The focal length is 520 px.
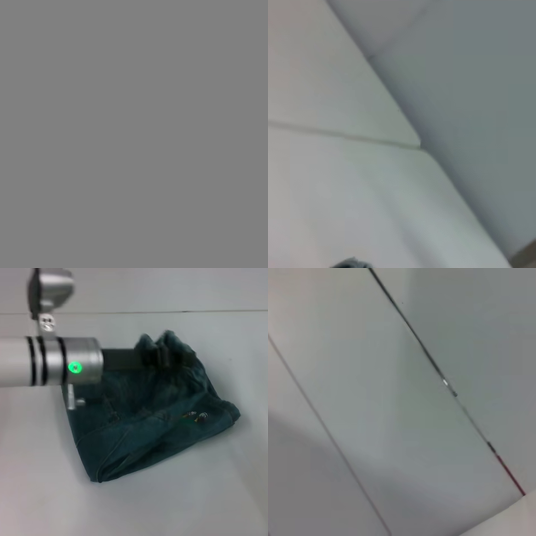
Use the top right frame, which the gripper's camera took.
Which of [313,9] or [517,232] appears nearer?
[517,232]

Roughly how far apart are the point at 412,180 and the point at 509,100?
18.1cm

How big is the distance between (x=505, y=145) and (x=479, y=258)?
164 millimetres

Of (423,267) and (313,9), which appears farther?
(313,9)

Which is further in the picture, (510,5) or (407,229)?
(510,5)

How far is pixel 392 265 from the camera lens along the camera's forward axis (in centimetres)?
45.8

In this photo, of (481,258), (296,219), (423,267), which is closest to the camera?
(296,219)

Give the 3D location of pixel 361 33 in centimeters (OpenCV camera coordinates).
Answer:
(-6.0, -15.3, 80.8)

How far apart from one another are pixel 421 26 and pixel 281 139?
0.36m

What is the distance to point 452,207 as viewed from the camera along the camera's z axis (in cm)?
66.3

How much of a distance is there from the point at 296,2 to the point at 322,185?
38.1cm

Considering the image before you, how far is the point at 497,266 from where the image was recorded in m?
0.64

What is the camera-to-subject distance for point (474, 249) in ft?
2.04

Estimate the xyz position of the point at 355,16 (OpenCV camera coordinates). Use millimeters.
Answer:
(-69, -180, 814)

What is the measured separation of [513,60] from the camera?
694mm

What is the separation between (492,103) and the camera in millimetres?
704

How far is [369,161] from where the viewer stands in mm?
575

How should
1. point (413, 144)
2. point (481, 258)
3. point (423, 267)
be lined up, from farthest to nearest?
point (413, 144) > point (481, 258) > point (423, 267)

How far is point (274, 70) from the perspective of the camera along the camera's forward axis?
561 millimetres

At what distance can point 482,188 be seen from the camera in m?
0.71

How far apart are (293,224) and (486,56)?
1.346 feet

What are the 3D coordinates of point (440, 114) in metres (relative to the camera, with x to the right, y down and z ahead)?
(0.054, -0.028, 0.738)

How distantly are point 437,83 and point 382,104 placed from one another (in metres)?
0.09
